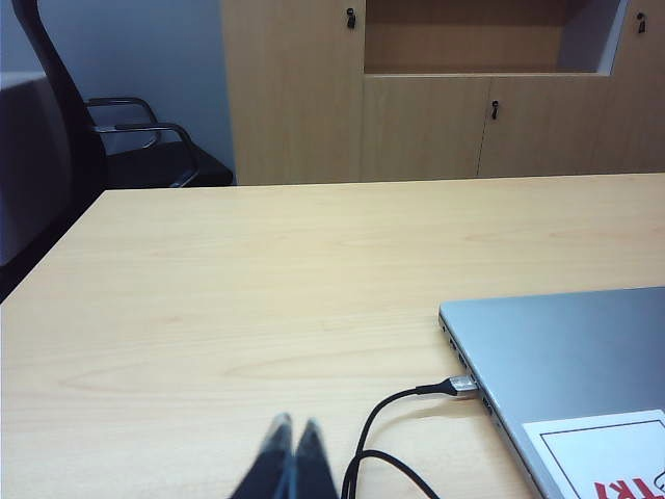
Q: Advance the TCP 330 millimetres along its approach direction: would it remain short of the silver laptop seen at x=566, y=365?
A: no
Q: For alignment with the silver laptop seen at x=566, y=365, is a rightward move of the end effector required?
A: yes
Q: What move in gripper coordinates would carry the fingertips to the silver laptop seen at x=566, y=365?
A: right by 161 millimetres; down by 146 millimetres; forward by 182 millimetres
